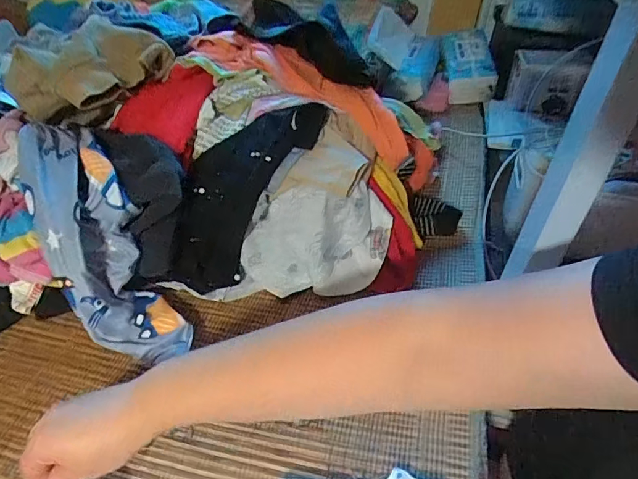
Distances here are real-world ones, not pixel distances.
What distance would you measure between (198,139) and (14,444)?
1.171 ft

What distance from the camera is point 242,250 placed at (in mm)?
535

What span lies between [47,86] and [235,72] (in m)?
0.211

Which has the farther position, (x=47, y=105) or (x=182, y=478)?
(x=47, y=105)

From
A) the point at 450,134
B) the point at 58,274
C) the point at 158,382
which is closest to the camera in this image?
the point at 158,382

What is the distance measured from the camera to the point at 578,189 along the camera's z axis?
0.320 meters

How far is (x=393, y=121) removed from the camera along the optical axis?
496mm

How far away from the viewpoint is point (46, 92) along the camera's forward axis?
493 millimetres

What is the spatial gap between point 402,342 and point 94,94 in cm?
42.2

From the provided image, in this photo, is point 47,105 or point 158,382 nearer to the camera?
point 158,382

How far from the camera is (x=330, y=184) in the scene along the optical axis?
0.479 m

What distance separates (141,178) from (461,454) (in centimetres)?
41.9

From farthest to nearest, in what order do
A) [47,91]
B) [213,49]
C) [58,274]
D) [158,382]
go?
1. [213,49]
2. [47,91]
3. [58,274]
4. [158,382]

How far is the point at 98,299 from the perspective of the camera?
452 mm

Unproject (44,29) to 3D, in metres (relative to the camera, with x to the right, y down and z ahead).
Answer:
(-0.460, -0.352, 0.732)

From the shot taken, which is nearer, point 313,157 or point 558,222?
point 558,222

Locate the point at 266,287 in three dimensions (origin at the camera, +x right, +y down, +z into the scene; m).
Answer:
(-0.066, 0.060, 0.543)

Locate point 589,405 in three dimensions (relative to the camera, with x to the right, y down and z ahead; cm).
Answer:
(16.0, 9.8, 25.8)

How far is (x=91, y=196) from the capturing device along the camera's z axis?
462 mm

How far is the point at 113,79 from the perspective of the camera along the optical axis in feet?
1.627

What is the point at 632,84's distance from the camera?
26.8cm

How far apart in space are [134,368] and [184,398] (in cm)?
19.3

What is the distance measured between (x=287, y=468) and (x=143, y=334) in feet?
0.690
